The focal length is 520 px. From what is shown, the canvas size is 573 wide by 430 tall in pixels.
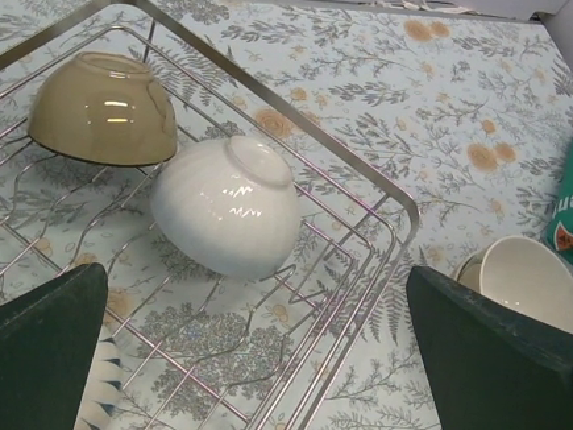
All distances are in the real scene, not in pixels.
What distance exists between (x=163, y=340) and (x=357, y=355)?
0.17 metres

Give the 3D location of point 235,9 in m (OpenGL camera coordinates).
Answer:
(-0.061, 0.241, -0.604)

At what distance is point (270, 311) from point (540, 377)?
1.206 feet

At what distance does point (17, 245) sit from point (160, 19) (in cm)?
21.4

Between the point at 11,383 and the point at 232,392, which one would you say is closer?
the point at 11,383

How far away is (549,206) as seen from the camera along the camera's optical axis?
621 millimetres

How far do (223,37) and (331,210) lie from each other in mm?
236

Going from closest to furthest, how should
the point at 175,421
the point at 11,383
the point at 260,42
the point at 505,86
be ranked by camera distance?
1. the point at 11,383
2. the point at 175,421
3. the point at 260,42
4. the point at 505,86

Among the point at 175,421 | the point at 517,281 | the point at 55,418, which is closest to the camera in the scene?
the point at 55,418

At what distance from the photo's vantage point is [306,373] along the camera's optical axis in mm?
427

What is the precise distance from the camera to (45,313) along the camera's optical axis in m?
0.11

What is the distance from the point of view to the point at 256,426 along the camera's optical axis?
39.4cm

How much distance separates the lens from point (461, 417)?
0.373 ft

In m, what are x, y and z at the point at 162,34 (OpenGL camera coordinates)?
(-0.133, 0.193, -0.549)

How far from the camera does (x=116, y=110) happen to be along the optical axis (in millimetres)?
350

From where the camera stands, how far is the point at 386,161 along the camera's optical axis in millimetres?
568

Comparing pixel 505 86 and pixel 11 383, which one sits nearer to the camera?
pixel 11 383

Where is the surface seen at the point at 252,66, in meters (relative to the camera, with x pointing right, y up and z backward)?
(-0.038, 0.163, -0.569)

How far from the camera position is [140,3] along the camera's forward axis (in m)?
0.41

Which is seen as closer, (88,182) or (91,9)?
(91,9)

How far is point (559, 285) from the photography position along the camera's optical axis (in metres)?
0.47

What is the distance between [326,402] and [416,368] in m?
0.10

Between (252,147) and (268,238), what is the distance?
0.07m
